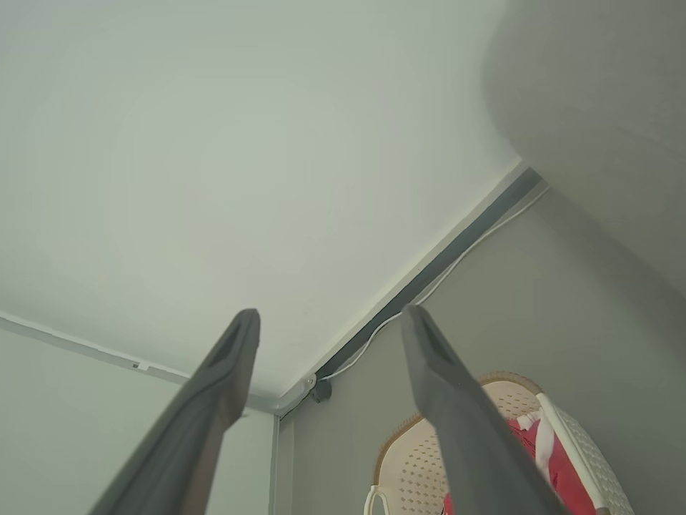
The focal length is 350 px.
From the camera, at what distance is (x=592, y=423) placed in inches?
18.13

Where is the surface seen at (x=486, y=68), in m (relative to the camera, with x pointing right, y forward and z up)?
(0.176, 0.456, 0.232)

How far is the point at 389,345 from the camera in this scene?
0.897 m

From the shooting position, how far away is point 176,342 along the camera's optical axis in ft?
3.012

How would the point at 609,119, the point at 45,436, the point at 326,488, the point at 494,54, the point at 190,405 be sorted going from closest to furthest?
the point at 190,405 < the point at 609,119 < the point at 494,54 < the point at 45,436 < the point at 326,488

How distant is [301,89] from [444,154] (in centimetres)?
29.2

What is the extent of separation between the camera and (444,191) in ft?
2.461

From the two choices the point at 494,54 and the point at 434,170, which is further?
the point at 434,170

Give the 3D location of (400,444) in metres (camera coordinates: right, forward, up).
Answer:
(0.088, 0.527, -0.288)

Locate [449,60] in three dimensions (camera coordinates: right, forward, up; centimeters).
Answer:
(17.2, 60.6, 32.2)

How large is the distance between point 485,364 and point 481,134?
427mm

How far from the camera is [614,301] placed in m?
0.519

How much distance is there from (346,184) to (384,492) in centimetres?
54.1

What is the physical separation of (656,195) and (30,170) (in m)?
0.870

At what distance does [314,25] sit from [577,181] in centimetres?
43.8

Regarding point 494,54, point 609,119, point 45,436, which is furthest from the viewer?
point 45,436

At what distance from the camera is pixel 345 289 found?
87.6 centimetres

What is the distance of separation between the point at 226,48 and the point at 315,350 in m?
0.747

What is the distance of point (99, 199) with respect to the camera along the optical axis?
664 mm

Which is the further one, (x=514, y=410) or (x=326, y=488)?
(x=326, y=488)

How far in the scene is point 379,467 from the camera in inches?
20.40

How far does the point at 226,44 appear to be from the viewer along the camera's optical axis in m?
0.551

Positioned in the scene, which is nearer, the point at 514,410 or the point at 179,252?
the point at 514,410
